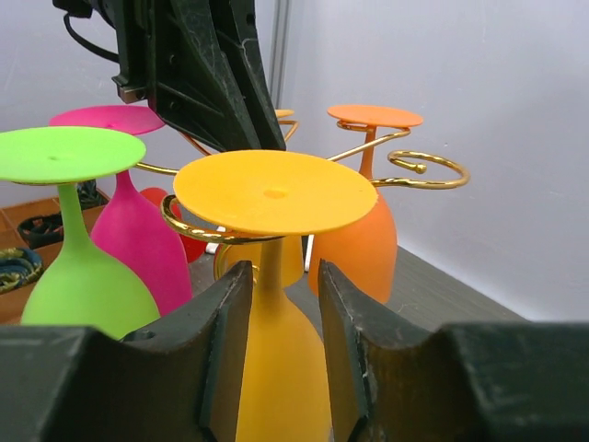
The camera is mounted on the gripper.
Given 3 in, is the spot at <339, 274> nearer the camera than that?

No

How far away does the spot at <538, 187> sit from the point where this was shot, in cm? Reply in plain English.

The z-distance from the camera to the spot at <538, 187> is 59.0 cm.

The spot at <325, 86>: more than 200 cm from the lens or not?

No

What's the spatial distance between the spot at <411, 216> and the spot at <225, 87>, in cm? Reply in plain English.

The 3D distance between the spot at <411, 216> and the spot at <225, 87> comes to 65.8 cm.

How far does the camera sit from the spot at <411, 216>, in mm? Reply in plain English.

From where the picture was taken, the spot at <411, 216> is about 780 mm away.

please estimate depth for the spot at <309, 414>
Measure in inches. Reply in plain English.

In this image, the depth of the spot at <309, 414> is roughly 6.4 in.

